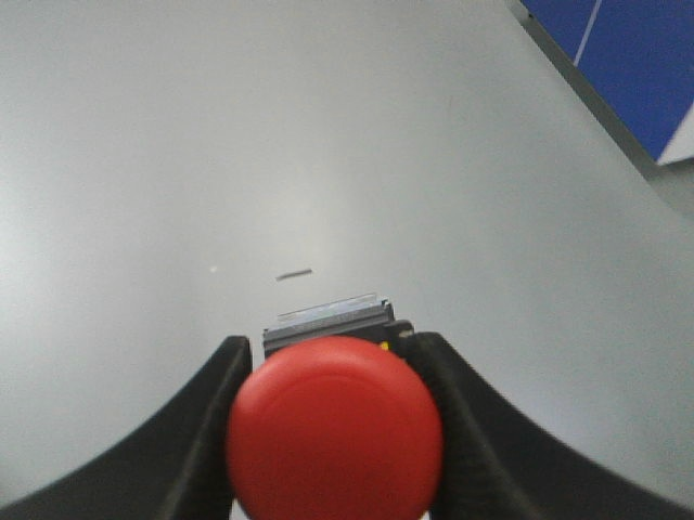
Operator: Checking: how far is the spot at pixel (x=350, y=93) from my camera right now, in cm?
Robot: Close to 154.1 cm.
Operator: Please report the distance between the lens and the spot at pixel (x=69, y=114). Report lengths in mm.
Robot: 1540 mm.
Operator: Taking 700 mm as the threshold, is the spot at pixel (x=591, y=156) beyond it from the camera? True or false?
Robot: True
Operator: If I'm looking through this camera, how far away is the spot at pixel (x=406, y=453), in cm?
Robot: Maybe 9.3 cm.
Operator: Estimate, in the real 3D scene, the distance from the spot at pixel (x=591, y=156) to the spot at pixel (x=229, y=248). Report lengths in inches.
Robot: Close to 39.9 in.
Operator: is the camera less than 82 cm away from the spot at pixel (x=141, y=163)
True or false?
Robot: False
